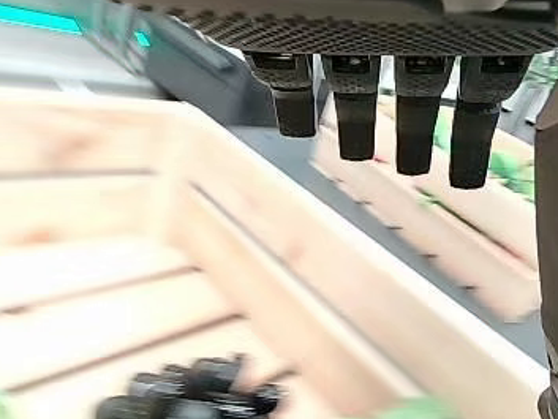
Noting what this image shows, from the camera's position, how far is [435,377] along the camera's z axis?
0.940 ft

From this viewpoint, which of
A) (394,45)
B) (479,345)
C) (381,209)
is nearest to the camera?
(394,45)

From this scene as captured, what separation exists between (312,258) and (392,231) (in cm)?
32.6

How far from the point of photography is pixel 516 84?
0.383 feet

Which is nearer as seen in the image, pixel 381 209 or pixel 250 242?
pixel 250 242

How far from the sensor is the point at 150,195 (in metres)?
0.467

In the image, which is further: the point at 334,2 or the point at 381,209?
the point at 381,209

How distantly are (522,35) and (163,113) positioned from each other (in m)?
0.393

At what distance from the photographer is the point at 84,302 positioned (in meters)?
0.400

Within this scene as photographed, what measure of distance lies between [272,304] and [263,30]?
0.329 m

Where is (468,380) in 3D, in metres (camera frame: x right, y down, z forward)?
(0.112, 0.102, 0.270)

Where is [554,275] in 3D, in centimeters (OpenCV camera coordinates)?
(5.4, 1.3, 8.6)

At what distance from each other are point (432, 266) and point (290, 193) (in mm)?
317

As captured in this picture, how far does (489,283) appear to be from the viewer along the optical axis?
21.53 inches

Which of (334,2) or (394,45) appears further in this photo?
(394,45)

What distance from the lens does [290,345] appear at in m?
0.380

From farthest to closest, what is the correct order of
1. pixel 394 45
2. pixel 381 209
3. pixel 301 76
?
pixel 381 209
pixel 301 76
pixel 394 45

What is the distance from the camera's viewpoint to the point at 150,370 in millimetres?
359

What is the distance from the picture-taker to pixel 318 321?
35.7cm

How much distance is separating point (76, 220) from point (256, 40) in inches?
15.34

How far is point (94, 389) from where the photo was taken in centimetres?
34.1

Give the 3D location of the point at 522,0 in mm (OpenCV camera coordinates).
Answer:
(35, -31, 64)

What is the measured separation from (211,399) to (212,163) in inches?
8.11
